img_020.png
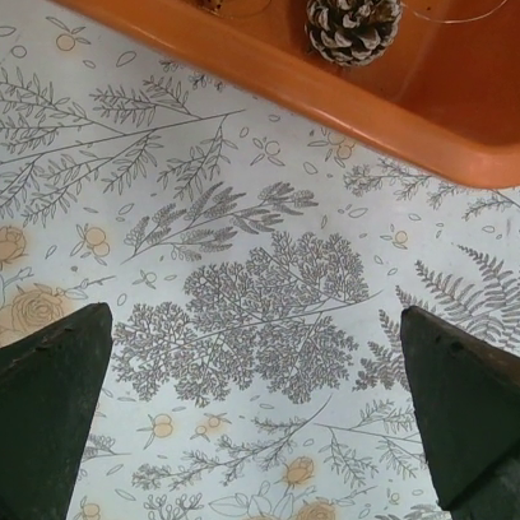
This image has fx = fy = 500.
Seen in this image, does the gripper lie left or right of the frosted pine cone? left
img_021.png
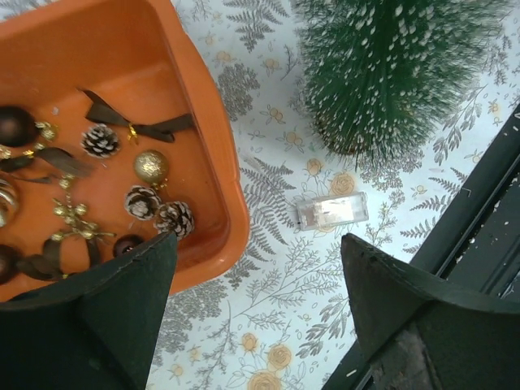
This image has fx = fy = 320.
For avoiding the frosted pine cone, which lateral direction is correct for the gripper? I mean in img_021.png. right
